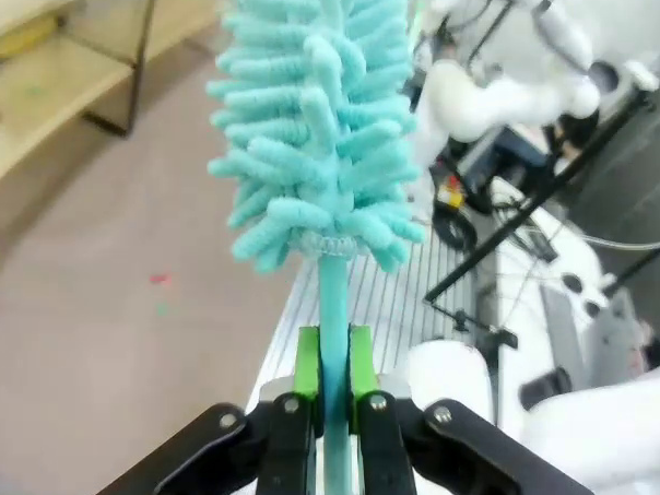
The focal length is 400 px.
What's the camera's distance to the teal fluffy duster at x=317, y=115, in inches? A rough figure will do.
4in
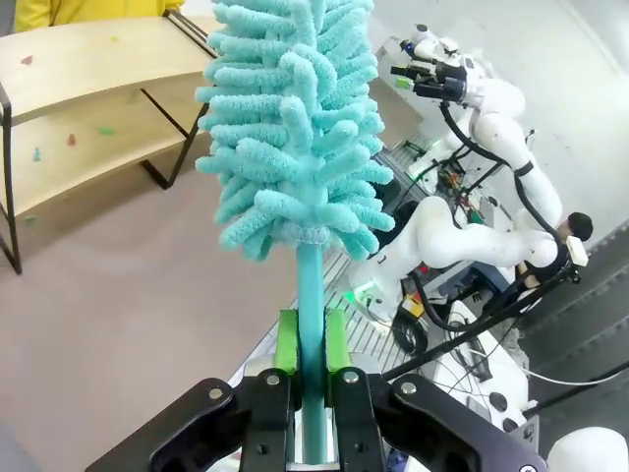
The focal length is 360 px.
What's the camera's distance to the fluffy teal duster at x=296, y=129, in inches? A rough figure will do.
4in
